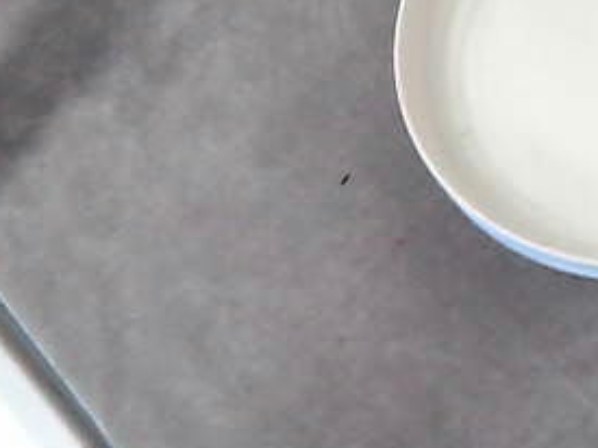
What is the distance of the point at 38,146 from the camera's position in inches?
20.60

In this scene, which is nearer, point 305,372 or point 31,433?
point 305,372

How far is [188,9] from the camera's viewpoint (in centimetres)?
51.6

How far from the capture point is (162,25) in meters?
0.52

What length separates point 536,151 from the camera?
38.0 centimetres

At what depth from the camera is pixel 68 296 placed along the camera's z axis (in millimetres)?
469

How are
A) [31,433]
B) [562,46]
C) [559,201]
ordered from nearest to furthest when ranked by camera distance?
[559,201] → [562,46] → [31,433]

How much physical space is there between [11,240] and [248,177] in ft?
0.44

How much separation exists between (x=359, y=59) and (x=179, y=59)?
3.99 inches

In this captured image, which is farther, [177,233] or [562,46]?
[177,233]

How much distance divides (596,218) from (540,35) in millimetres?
88

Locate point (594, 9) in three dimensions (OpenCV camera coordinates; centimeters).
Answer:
(11.9, -8.6, 39.4)

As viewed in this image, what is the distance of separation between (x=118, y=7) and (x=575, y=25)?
0.25 m

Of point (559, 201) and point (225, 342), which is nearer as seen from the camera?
point (559, 201)

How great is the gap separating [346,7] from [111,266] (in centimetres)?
16.3

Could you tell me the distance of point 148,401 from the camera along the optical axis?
1.386 ft

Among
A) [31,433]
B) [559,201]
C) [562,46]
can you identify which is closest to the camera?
[559,201]

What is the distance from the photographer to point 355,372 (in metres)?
0.38

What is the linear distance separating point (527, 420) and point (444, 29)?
166 mm

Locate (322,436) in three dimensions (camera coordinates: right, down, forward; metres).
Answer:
(0.009, 0.083, 0.379)

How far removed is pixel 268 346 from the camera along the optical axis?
40.7 centimetres

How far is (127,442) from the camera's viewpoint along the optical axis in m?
0.42

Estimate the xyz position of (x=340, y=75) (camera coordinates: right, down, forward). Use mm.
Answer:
(19, -68, 453)
